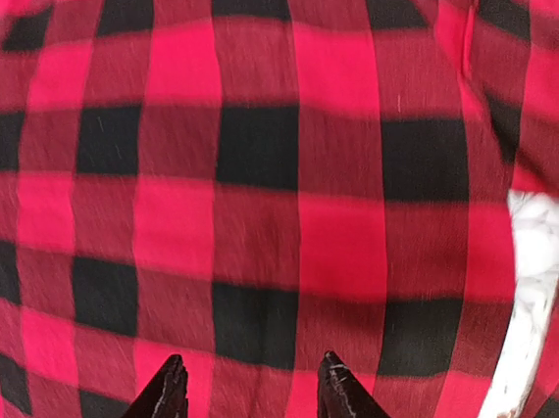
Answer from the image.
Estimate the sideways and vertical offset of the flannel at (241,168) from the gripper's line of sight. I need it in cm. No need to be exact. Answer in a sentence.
The in-plane displacement between the gripper axis and the flannel at (241,168) amounts to 0 cm to the left and 4 cm up.

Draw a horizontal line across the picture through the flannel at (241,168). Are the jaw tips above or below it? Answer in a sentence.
In the picture, the jaw tips are below the flannel at (241,168).

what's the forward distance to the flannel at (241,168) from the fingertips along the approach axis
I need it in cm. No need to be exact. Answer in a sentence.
The forward offset of the flannel at (241,168) from the gripper's fingertips along the approach axis is 7 cm.

